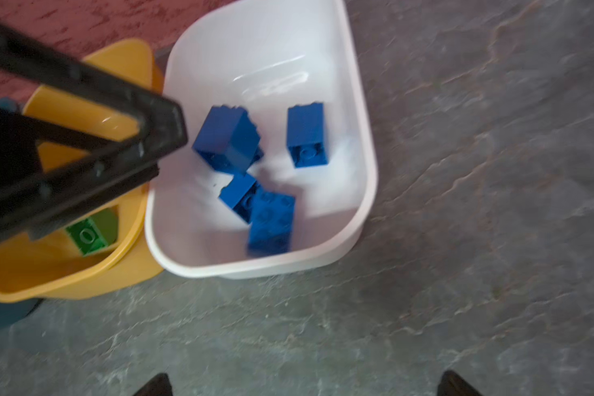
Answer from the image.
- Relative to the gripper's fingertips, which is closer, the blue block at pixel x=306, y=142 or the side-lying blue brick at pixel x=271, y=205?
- the side-lying blue brick
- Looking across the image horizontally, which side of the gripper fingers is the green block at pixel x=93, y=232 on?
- left
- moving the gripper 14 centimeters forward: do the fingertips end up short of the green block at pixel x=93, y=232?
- yes
